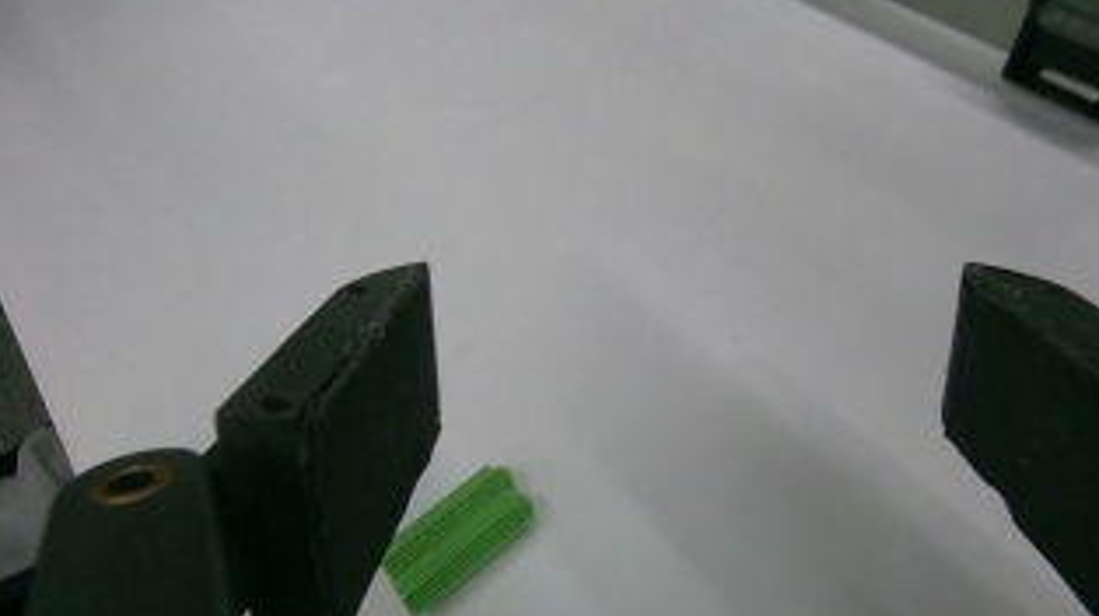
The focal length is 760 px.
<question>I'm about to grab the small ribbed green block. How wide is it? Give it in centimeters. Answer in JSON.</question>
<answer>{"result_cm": 1.2}</answer>
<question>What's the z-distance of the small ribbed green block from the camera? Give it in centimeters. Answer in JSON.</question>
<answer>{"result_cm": 12.6}</answer>
